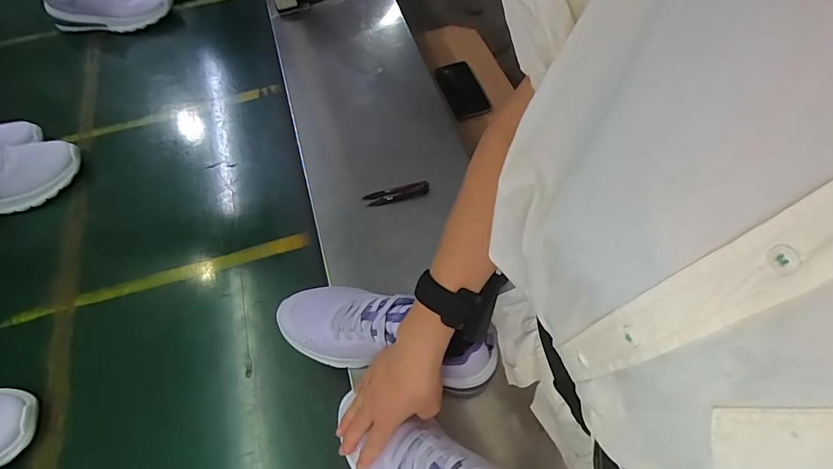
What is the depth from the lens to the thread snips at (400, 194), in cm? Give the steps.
Edges: (362, 200), (429, 184)
Physical size parallel to the image plane ~ 10.8 cm
Size in the image = sqrt((429 - 362)**2 + (200 - 184)**2) = 69 px
Focal length ~ 440 px
Depth = focal length * physical size / size in the image = 440 * 10.8 / 69 = 68.9 cm
